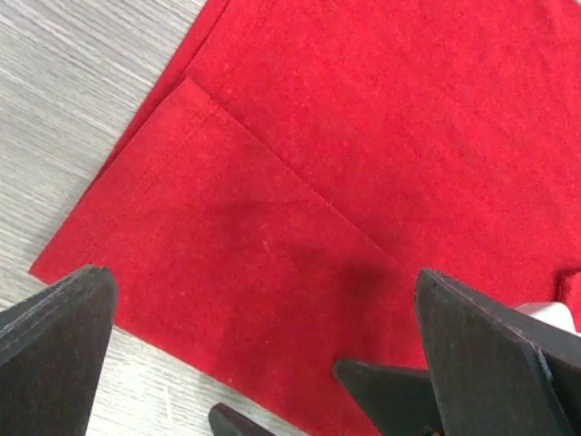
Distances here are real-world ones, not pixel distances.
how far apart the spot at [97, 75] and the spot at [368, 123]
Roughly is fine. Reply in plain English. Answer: Straight-line distance, the spot at [97, 75] to the spot at [368, 123]: 172 millimetres.
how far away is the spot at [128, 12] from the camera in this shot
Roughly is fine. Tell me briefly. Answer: The depth of the spot at [128, 12] is 303 millimetres.
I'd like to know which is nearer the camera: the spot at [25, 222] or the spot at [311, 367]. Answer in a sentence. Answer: Of the two, the spot at [25, 222] and the spot at [311, 367], the one nearest the camera is the spot at [25, 222].
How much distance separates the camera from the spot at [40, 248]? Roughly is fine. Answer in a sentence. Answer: The spot at [40, 248] appears at a camera distance of 290 millimetres.
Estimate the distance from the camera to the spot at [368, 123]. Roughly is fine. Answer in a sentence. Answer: The spot at [368, 123] appears at a camera distance of 349 millimetres.
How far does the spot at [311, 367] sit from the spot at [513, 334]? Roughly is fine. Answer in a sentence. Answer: Taking depth into account, the spot at [513, 334] and the spot at [311, 367] are 254 millimetres apart.
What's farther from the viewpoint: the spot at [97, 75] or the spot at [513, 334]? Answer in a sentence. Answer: Out of the spot at [97, 75] and the spot at [513, 334], the one further from the camera is the spot at [97, 75].
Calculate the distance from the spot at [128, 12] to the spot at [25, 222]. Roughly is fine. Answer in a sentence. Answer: Taking depth into account, the spot at [128, 12] and the spot at [25, 222] are 134 millimetres apart.
